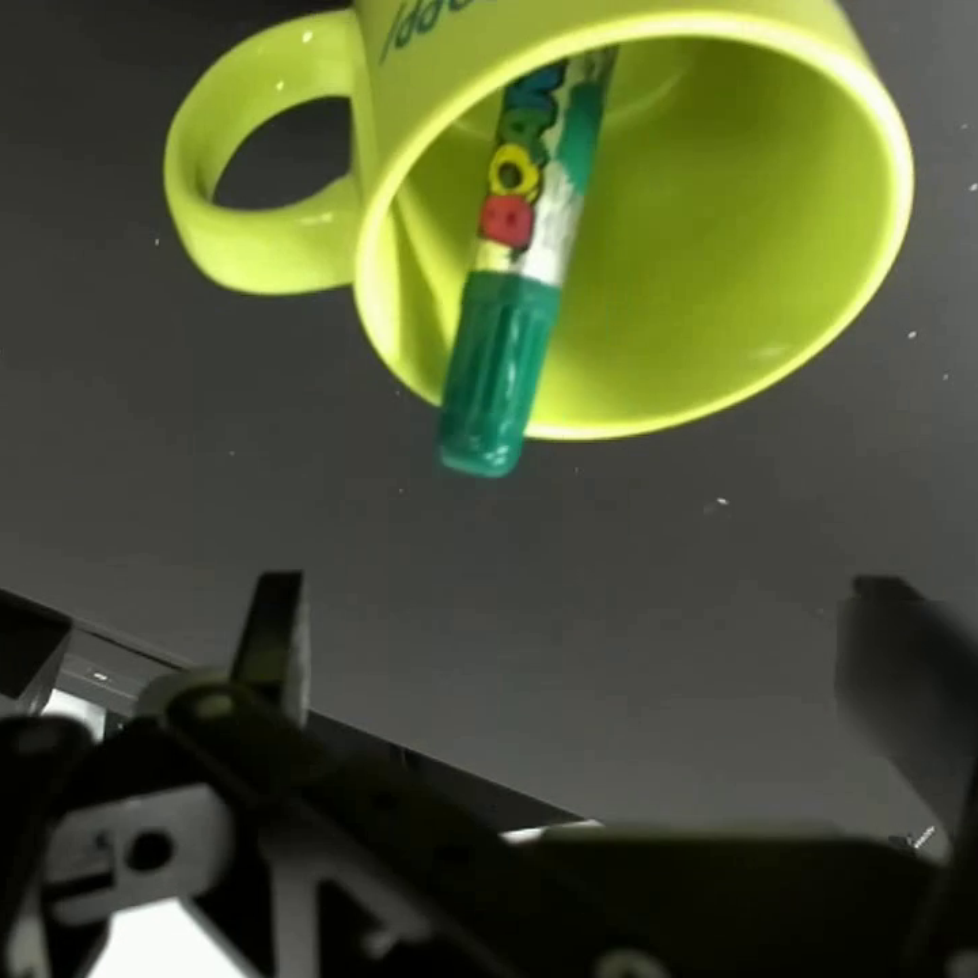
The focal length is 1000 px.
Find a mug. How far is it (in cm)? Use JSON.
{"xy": [742, 228], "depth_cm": 18.3}
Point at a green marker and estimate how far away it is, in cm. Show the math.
Location: (554, 99)
Edge pixels: (477, 247), (566, 267)
Size in the image = sqrt((566 - 477)**2 + (267 - 247)**2) = 91 px
Real size ~ 1.5 cm
Depth = focal length * real size / size in the image = 1000 * 1.5 / 91 = 16.5 cm
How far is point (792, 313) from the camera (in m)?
0.169
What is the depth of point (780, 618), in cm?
46.1
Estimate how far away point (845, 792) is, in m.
0.653
